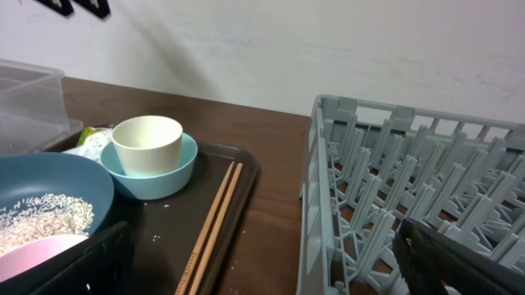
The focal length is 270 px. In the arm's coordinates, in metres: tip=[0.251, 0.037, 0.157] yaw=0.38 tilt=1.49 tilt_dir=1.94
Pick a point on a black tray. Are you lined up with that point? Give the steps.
Black tray: at (168, 217)
Spot straight below the gripper: below the picture
Offset right in the picture ~ -0.097 m
Offset up in the picture ~ 0.165 m
Picture right, in the arm's axes = (cos(yaw), sin(yaw)) = (cos(0.38), sin(0.38)) = (0.929, 0.371)
Picture up, in the arm's axes = (-sin(yaw), cos(yaw)) = (-0.371, 0.929)
Move = offset right * picture right + offset up * picture up = -0.097 * (0.929, 0.371) + 0.165 * (-0.371, 0.929) = (-0.151, 0.117) m
Goal = tip + move = (0.251, 0.037) + (-0.151, 0.117) = (0.100, 0.154) m
Length of the move = sqrt((-0.151)**2 + 0.117**2) = 0.191 m
Lined up (within 0.02 m)? 0.191 >= 0.02, so no
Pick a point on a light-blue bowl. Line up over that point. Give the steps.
Light-blue bowl: at (152, 188)
Spot straight below the gripper: below the picture
Offset right in the picture ~ -0.116 m
Offset up in the picture ~ 0.176 m
Picture right, in the arm's axes = (cos(yaw), sin(yaw)) = (cos(0.38), sin(0.38)) = (0.929, 0.371)
Picture up, in the arm's axes = (-sin(yaw), cos(yaw)) = (-0.371, 0.929)
Move = offset right * picture right + offset up * picture up = -0.116 * (0.929, 0.371) + 0.176 * (-0.371, 0.929) = (-0.173, 0.120) m
Goal = tip + move = (0.251, 0.037) + (-0.173, 0.120) = (0.078, 0.157) m
Length of the move = sqrt((-0.173)**2 + 0.120**2) = 0.211 m
Lined up before the move (within 0.02 m)? 0.211 >= 0.02, so no
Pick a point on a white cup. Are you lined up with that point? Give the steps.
White cup: at (146, 136)
Spot straight below the gripper: below the picture
Offset right in the picture ~ -0.137 m
Offset up in the picture ~ 0.227 m
Picture right, in the arm's axes = (cos(yaw), sin(yaw)) = (cos(0.38), sin(0.38)) = (0.929, 0.371)
Picture up, in the arm's axes = (-sin(yaw), cos(yaw)) = (-0.371, 0.929)
Move = offset right * picture right + offset up * picture up = -0.137 * (0.929, 0.371) + 0.227 * (-0.371, 0.929) = (-0.211, 0.160) m
Goal = tip + move = (0.251, 0.037) + (-0.211, 0.160) = (0.040, 0.197) m
Length of the move = sqrt((-0.211)**2 + 0.160**2) = 0.265 m
Lined up (within 0.02 m)? 0.265 >= 0.02, so no
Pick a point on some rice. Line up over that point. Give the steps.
Rice: at (59, 214)
Spot straight below the gripper: below the picture
Offset right in the picture ~ -0.211 m
Offset up in the picture ~ 0.149 m
Picture right, in the arm's axes = (cos(yaw), sin(yaw)) = (cos(0.38), sin(0.38)) = (0.929, 0.371)
Picture up, in the arm's axes = (-sin(yaw), cos(yaw)) = (-0.371, 0.929)
Move = offset right * picture right + offset up * picture up = -0.211 * (0.929, 0.371) + 0.149 * (-0.371, 0.929) = (-0.251, 0.060) m
Goal = tip + move = (0.251, 0.037) + (-0.251, 0.060) = (0.000, 0.097) m
Length of the move = sqrt((-0.251)**2 + 0.060**2) = 0.258 m
Lined up before the move (within 0.02 m)? 0.258 >= 0.02, so no
